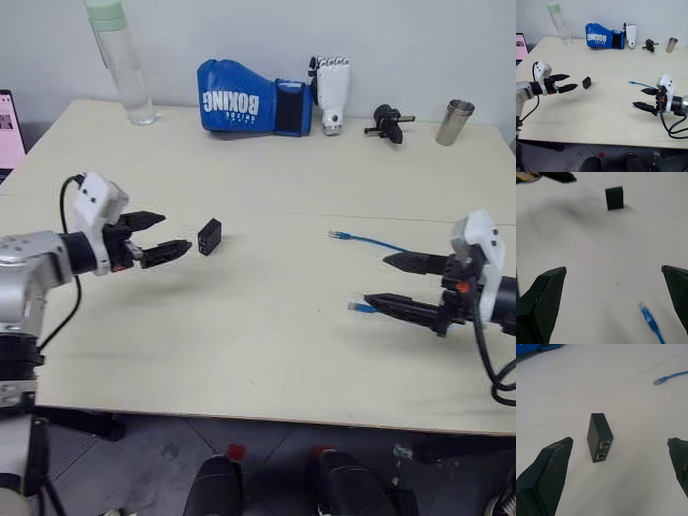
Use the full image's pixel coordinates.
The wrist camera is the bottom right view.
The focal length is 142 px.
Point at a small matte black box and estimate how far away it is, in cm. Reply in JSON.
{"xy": [598, 438], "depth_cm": 15.9}
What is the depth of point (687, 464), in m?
0.07
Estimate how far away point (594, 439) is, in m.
0.18
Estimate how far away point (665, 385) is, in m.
0.32
